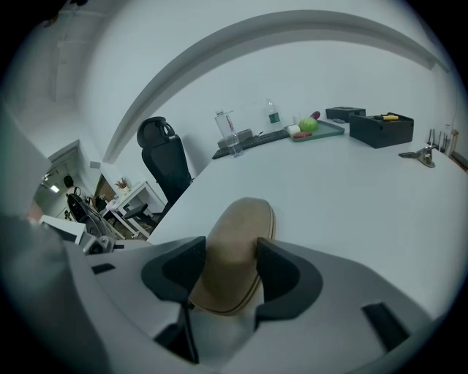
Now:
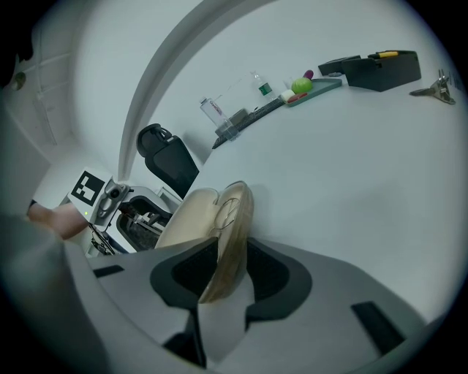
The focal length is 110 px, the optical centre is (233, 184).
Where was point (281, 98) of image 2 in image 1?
[287, 131]
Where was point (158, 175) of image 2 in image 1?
[150, 169]
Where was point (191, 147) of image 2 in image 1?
[188, 150]
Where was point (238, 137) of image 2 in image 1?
[241, 156]
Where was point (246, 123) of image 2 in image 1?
[250, 144]
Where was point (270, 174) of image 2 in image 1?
[274, 199]
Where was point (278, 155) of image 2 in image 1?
[282, 184]
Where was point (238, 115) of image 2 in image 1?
[244, 134]
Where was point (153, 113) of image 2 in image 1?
[159, 108]
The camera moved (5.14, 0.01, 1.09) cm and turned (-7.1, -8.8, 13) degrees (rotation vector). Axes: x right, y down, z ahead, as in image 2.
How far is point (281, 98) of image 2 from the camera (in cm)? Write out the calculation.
Match in image 1: (287, 131)
Lens distortion: too large to triangulate
Estimated depth: about 42.7 cm
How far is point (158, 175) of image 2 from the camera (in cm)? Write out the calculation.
Match in image 1: (150, 169)
Lens distortion: too large to triangulate
Estimated depth: about 56.2 cm
